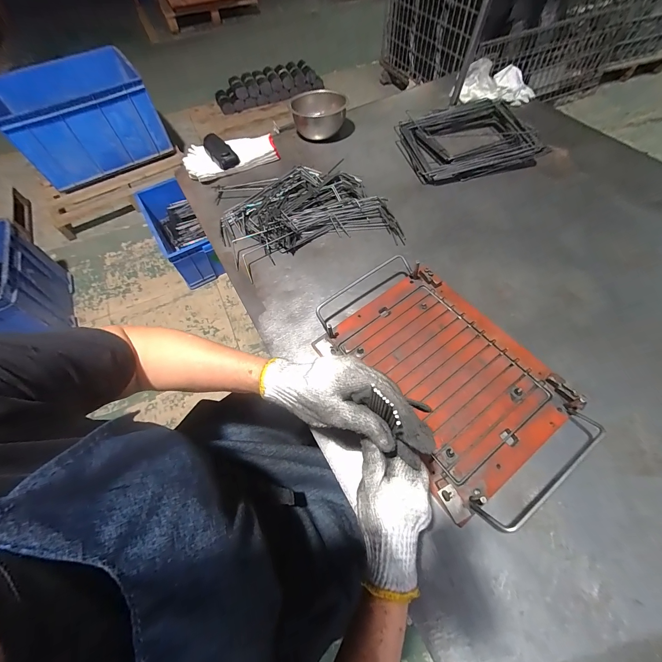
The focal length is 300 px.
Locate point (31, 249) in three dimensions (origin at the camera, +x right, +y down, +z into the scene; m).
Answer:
(-1.322, -0.362, 1.346)

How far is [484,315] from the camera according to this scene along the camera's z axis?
1.582 feet

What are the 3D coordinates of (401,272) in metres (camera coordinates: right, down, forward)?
(0.127, -0.106, 0.541)

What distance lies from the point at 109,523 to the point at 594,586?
1.543 ft

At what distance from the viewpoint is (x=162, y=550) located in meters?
0.212

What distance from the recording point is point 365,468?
295mm

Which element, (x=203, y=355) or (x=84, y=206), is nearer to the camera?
(x=203, y=355)

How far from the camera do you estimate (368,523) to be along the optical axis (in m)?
0.270

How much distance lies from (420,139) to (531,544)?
796 millimetres

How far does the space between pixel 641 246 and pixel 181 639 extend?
33.41 inches

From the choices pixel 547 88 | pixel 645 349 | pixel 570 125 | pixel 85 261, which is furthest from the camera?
pixel 547 88

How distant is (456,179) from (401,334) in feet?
1.377

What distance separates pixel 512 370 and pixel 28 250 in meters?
1.827

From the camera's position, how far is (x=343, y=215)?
0.607 meters

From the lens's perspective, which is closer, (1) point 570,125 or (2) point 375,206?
(2) point 375,206

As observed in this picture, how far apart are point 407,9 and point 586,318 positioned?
2.532m

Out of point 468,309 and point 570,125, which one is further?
point 570,125

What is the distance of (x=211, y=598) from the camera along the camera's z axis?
8.59 inches

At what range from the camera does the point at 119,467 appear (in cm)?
22.0

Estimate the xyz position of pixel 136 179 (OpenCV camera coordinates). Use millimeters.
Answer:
(-1174, -920, 1827)

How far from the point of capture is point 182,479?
257mm

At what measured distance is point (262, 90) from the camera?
6.670ft

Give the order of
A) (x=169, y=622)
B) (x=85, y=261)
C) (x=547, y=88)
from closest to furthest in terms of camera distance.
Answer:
1. (x=169, y=622)
2. (x=85, y=261)
3. (x=547, y=88)
